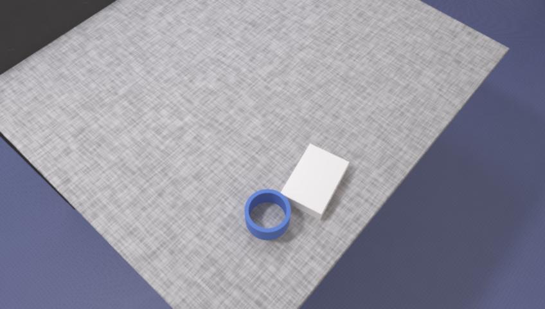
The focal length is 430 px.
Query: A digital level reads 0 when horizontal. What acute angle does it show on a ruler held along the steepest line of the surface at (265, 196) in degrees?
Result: 90
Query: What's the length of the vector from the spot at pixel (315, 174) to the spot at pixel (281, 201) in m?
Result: 0.098
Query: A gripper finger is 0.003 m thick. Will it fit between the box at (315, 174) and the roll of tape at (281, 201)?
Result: Yep
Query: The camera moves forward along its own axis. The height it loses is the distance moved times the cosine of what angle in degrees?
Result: 30
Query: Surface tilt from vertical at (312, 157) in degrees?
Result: 90
